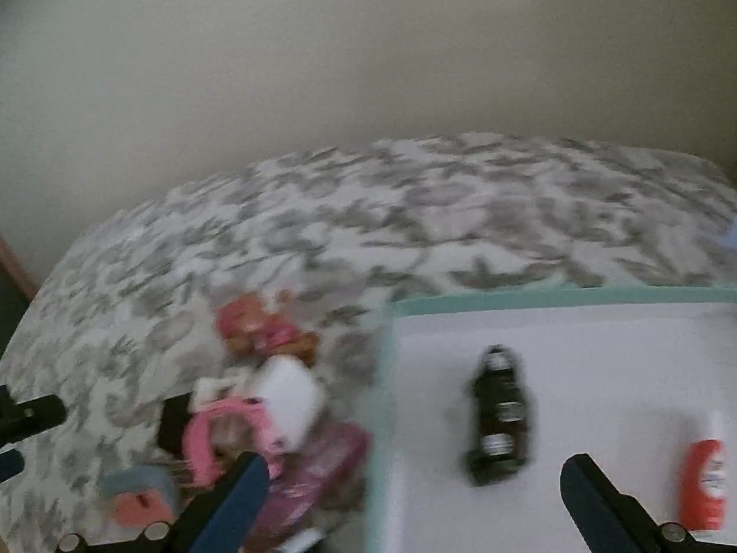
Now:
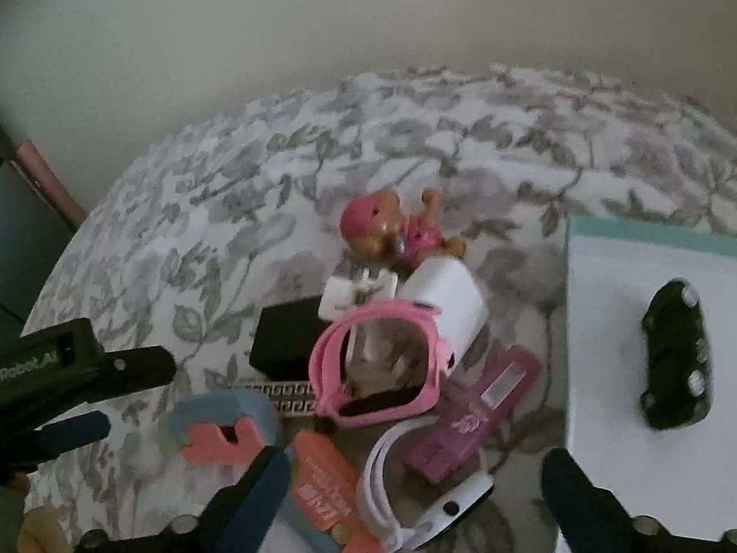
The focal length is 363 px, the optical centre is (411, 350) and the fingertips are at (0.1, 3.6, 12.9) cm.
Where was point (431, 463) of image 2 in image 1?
[270, 521]
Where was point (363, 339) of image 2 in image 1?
[228, 426]
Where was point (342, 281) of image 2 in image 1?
[208, 380]
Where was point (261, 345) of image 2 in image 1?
[165, 430]
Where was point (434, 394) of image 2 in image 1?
[271, 468]
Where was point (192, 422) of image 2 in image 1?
[119, 491]
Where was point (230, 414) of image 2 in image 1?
[141, 486]
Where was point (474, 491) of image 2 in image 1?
[299, 544]
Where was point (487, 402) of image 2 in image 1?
[317, 472]
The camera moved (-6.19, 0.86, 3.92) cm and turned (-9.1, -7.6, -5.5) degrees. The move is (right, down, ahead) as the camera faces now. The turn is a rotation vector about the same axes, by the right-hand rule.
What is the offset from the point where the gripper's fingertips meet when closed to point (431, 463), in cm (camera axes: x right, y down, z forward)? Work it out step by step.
Match in image 1: (270, 521)
Lens distortion: too large to triangulate
Depth by eye ≈ 13.3 cm
Right of the camera ≈ 0.8 cm
Down from the camera ≈ 4.3 cm
Offset = (right, down, depth) - fingertips = (0.8, 4.3, 13.3) - (0.1, 3.6, 12.9) = (0.7, 0.7, 0.4) cm
Between the fingers? yes
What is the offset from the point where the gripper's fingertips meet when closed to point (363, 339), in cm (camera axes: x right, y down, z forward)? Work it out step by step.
Match in image 1: (228, 426)
Lens distortion: too large to triangulate
Depth by eye ≈ 16.1 cm
Right of the camera = (x - centre x) * depth / focal length = (363 - 411) * 16.1 / 363 = -2.1 cm
Down from the camera = (y - centre y) * depth / focal length = (339 - 350) * 16.1 / 363 = -0.5 cm
Offset = (right, down, depth) - fingertips = (-2.1, -0.5, 16.1) - (0.1, 3.6, 12.9) = (-2.2, -4.1, 3.2) cm
Between the fingers? no
